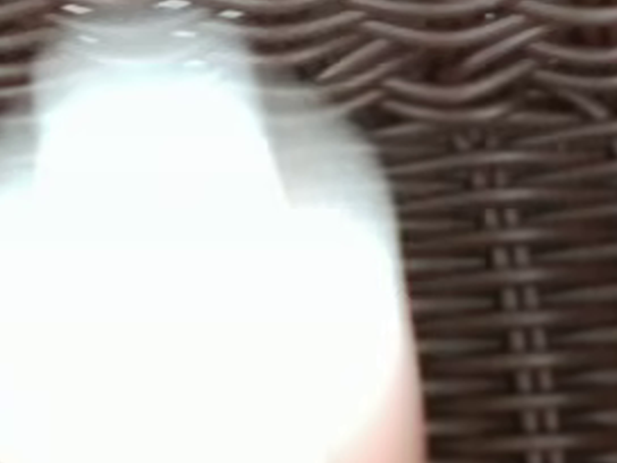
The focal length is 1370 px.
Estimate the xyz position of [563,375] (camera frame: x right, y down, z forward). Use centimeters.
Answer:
(3.7, 2.1, 20.3)

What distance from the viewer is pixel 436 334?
0.202m

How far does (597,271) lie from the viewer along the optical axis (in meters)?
0.207

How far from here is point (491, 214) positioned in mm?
207

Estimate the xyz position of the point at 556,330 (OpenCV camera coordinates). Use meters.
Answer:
(0.036, 0.015, 0.204)

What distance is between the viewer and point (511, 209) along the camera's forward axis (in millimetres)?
208

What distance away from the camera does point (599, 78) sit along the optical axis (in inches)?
8.17

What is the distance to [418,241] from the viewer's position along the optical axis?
0.205 meters

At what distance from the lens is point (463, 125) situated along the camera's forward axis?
20.8 centimetres

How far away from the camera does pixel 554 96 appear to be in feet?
0.683

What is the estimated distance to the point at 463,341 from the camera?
0.664ft

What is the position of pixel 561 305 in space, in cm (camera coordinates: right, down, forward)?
(3.7, 1.1, 20.5)
